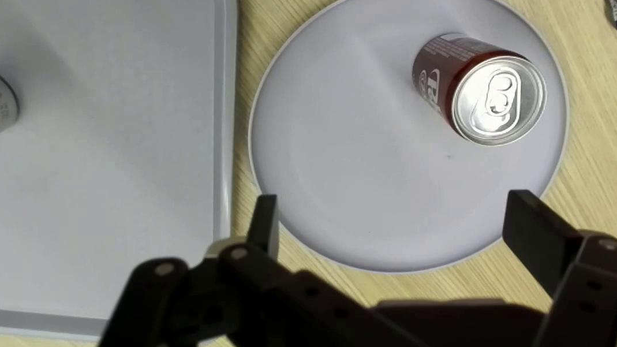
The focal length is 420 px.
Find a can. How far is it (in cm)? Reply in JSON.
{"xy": [477, 80], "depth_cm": 23.8}
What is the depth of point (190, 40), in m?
0.333
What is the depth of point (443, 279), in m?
0.436
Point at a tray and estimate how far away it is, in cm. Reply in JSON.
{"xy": [92, 193], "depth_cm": 39.5}
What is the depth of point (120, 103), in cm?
35.7
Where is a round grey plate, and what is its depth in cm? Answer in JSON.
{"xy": [392, 190], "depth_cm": 38.7}
